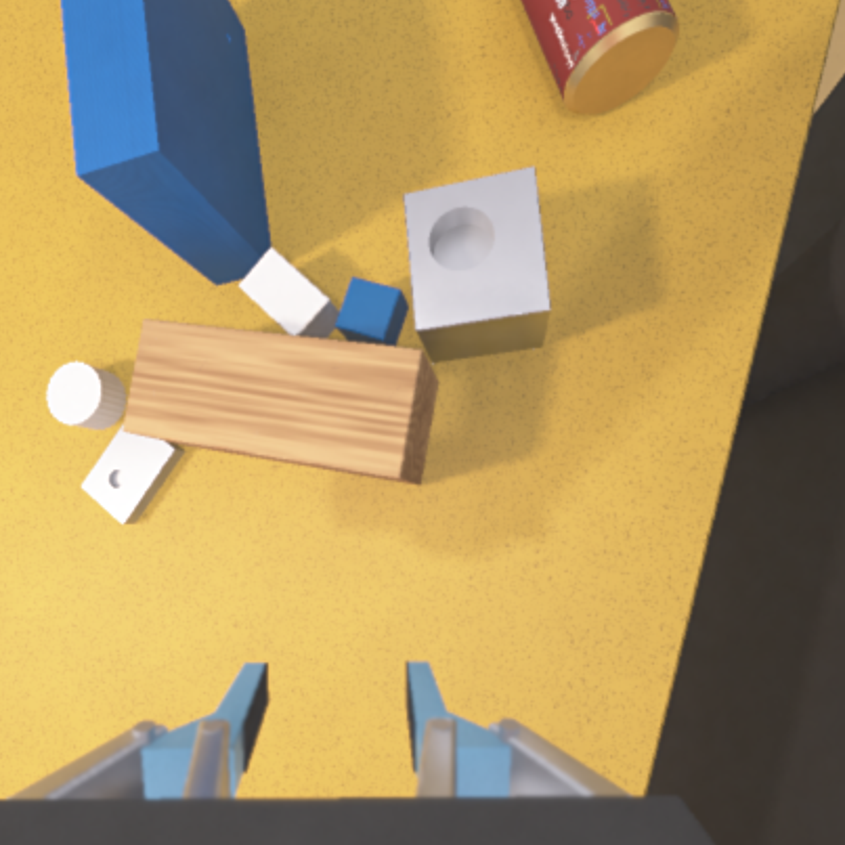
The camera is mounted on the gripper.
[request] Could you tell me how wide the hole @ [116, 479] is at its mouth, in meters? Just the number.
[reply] 0.014
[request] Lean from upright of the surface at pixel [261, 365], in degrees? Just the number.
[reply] 90
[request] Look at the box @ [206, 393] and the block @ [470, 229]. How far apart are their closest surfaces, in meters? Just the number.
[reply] 0.012
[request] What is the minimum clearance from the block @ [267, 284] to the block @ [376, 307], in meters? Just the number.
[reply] 0.008
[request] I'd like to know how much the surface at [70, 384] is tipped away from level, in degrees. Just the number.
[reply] 0
